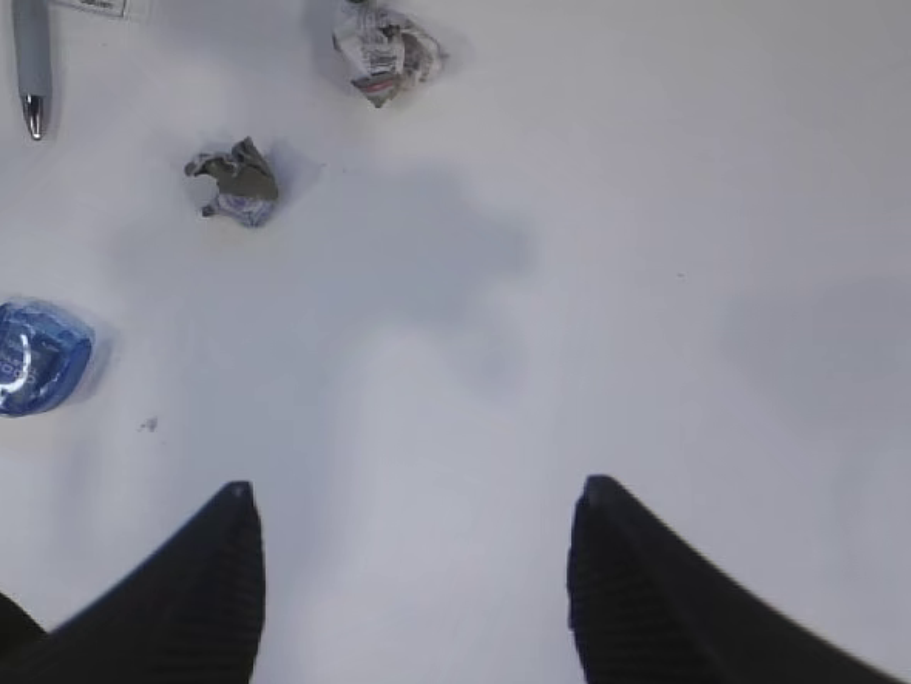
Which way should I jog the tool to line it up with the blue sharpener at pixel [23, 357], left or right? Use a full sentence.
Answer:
To grasp the blue sharpener at pixel [23, 357], the jaws have to slide left.
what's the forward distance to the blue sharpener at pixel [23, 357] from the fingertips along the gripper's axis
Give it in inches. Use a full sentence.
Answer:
The blue sharpener at pixel [23, 357] lies ahead of the gripper tips, along the gripper axis, by 6.4 inches.
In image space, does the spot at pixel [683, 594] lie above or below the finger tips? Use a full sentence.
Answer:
In the photo, the spot at pixel [683, 594] is below the finger tips.
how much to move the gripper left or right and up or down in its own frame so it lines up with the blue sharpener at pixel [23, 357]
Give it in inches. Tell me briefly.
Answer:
The gripper should go 5.6 inches left and 2.0 inches down.
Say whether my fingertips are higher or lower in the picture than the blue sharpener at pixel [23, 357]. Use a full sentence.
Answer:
In the picture, the fingertips appear lower than the blue sharpener at pixel [23, 357].
